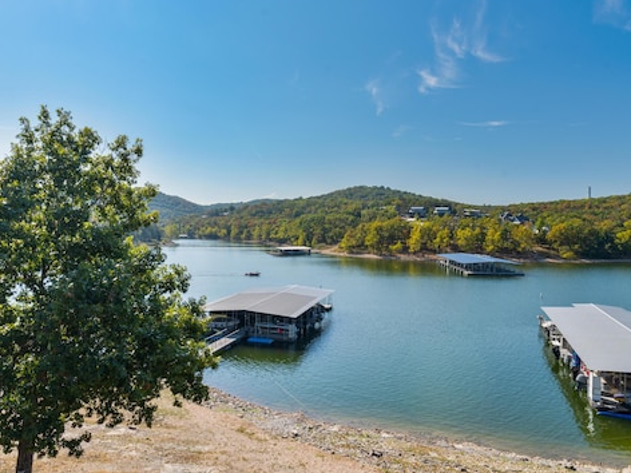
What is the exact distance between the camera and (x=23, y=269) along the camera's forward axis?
26.9 feet

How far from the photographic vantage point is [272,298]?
3631 centimetres

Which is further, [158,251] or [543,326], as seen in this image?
[543,326]

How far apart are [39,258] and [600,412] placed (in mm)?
23747

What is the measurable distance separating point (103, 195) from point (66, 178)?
91 cm

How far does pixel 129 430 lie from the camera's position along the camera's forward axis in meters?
16.9

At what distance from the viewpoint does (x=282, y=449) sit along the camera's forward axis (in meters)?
16.7

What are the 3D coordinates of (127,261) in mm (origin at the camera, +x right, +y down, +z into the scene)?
(-3739, 491, 8661)

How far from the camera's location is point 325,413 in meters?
21.6

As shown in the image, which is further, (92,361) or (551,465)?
(551,465)

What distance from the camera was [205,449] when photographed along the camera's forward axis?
629 inches

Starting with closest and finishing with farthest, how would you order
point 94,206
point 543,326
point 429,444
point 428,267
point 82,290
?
point 82,290 → point 94,206 → point 429,444 → point 543,326 → point 428,267

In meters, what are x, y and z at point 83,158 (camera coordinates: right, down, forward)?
(-5.06, -1.70, 9.42)

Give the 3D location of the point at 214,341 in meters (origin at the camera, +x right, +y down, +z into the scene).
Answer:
(-7.13, 7.39, 30.88)

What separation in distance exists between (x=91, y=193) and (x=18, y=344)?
332 centimetres

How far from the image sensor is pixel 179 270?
33.5 ft

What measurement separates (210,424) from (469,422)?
11680mm

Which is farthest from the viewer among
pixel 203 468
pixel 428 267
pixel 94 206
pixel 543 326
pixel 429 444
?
pixel 428 267

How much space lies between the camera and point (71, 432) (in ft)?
53.5

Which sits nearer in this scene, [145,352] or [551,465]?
[145,352]

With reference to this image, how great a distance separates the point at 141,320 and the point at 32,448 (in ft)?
9.48

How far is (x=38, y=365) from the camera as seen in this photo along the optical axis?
780cm

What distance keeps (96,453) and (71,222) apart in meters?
9.80
